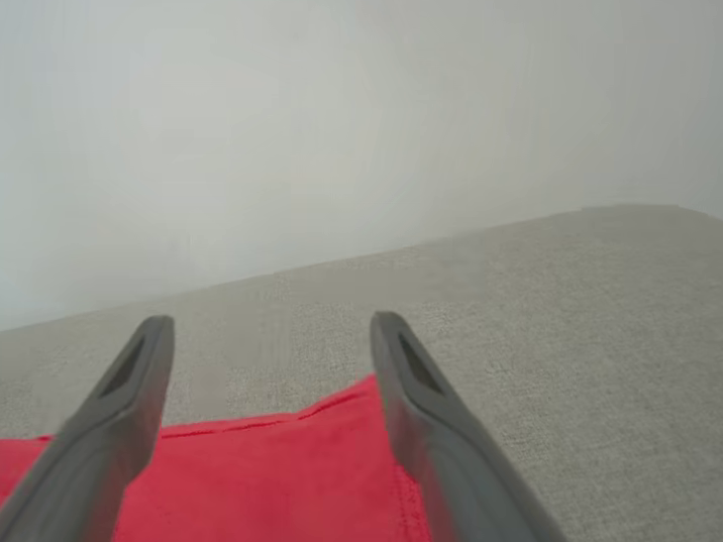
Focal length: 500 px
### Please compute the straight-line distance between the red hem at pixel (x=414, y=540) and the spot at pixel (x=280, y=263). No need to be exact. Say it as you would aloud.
Forty-three centimetres

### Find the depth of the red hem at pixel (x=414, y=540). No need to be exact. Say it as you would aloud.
Eighteen centimetres

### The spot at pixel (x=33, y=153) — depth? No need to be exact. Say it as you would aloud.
Forty-nine centimetres

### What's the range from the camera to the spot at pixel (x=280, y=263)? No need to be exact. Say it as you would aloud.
Fifty-eight centimetres

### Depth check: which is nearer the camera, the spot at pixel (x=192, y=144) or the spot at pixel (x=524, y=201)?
The spot at pixel (x=192, y=144)

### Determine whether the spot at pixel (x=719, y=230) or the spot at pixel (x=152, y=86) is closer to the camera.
The spot at pixel (x=719, y=230)

